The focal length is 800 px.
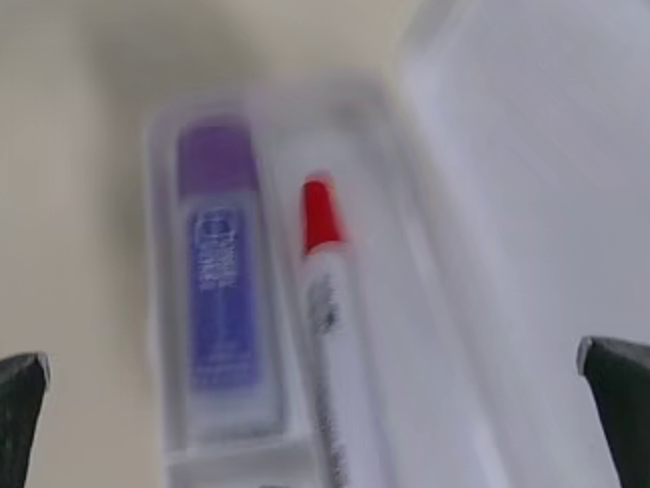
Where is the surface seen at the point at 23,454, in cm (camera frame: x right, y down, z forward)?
(-3.6, 2.5, 9.1)

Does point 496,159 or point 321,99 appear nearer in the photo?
point 496,159

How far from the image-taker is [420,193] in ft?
0.836

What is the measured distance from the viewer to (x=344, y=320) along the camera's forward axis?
0.216m

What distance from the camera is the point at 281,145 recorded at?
0.908 ft

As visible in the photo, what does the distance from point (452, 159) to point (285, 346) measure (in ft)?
0.263

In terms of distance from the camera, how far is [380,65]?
0.305m

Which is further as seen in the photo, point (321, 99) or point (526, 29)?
point (321, 99)

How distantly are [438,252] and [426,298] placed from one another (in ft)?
0.051

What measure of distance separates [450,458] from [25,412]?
13.5 centimetres

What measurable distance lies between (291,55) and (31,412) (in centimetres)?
23.7

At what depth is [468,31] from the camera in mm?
251

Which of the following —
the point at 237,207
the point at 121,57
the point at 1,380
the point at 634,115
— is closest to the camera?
the point at 1,380

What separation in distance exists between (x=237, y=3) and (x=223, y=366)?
186 mm

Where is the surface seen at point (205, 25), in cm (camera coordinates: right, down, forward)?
(-4.9, -8.9, 32.6)

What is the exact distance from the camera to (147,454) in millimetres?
205

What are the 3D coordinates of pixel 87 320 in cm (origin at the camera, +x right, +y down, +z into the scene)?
(-7.2, 2.3, 23.3)

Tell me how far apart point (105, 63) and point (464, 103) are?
0.147m

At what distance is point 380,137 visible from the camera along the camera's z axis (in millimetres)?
276

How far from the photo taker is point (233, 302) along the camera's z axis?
21.6 cm

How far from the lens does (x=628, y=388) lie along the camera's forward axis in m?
0.096

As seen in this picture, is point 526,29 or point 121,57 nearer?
point 526,29

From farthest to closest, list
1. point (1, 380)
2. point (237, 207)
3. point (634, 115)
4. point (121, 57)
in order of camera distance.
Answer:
point (121, 57)
point (237, 207)
point (634, 115)
point (1, 380)
